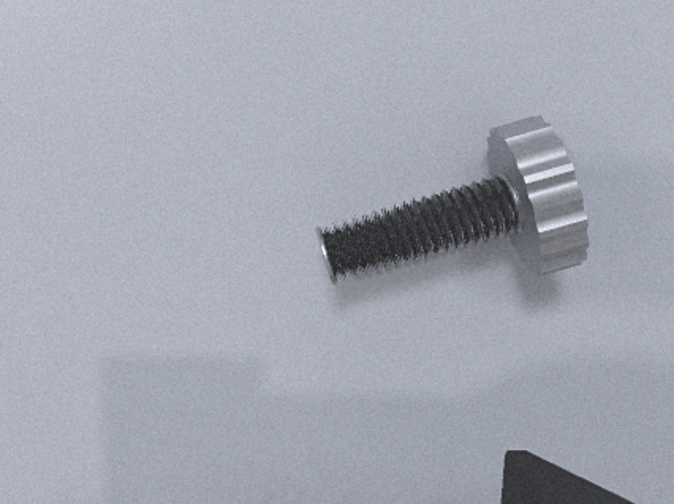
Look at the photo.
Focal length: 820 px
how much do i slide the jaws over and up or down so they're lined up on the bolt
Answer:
Right 0.048 metres / up 0.022 metres.
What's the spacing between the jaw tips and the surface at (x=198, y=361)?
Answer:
About 0.074 metres.
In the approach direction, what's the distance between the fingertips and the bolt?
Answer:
About 0.054 metres.
